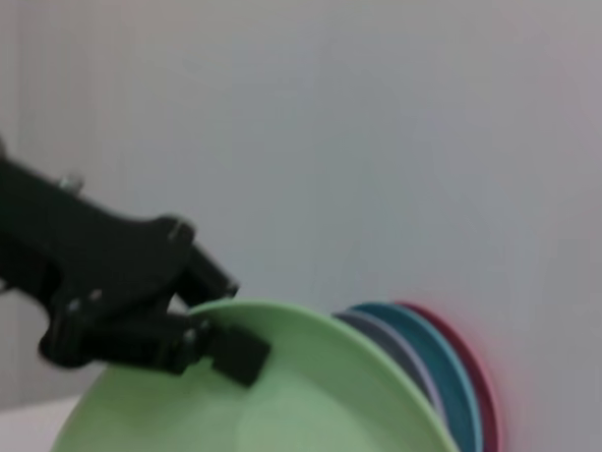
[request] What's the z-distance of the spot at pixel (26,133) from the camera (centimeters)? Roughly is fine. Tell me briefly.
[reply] The spot at pixel (26,133) sits about 109 centimetres away.
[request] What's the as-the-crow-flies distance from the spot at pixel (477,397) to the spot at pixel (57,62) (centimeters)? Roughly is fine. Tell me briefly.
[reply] About 86 centimetres.
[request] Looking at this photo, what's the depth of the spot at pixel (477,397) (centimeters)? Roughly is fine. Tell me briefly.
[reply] 47 centimetres, roughly.
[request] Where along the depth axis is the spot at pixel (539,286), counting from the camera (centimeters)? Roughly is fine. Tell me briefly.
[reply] Somewhere near 47 centimetres.
